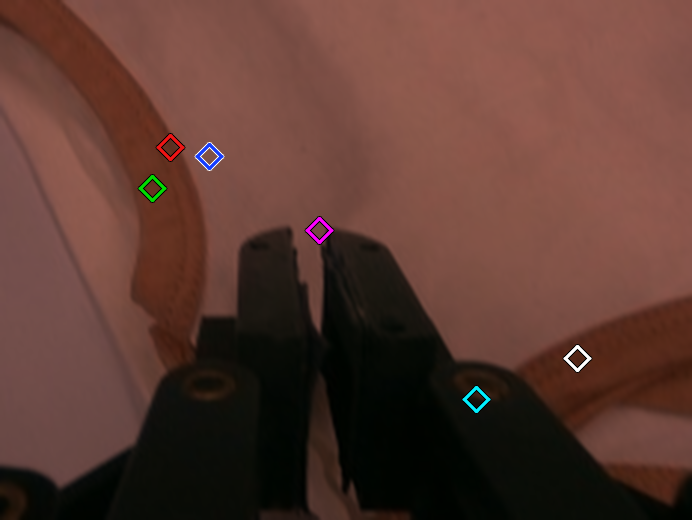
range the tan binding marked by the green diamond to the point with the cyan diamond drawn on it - 9.4cm
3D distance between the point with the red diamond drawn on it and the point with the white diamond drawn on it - 9.7cm
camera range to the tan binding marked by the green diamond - 14.1cm
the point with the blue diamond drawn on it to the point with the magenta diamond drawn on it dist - 3.3cm
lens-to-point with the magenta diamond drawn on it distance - 14.2cm
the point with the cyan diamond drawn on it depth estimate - 7.3cm
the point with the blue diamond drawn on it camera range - 15.1cm
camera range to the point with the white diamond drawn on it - 13.5cm
